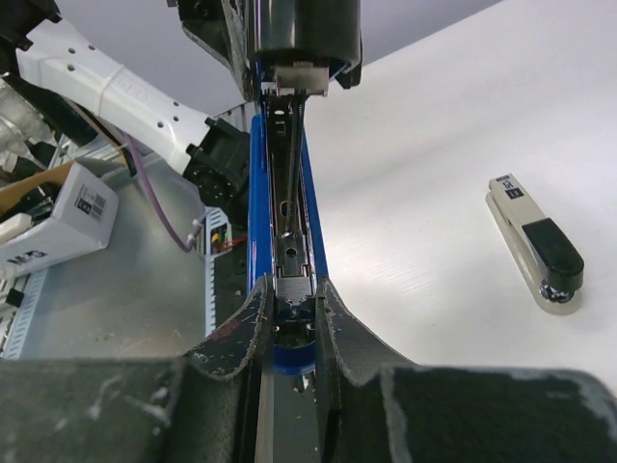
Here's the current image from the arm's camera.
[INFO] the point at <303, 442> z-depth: 35.9 cm
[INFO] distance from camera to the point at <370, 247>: 45.7 cm
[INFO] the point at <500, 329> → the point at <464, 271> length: 6.9 cm
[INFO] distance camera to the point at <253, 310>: 10.6 cm
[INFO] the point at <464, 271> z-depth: 39.5 cm
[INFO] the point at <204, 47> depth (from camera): 15.5 cm
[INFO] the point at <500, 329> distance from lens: 35.1 cm
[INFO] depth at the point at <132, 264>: 60.4 cm
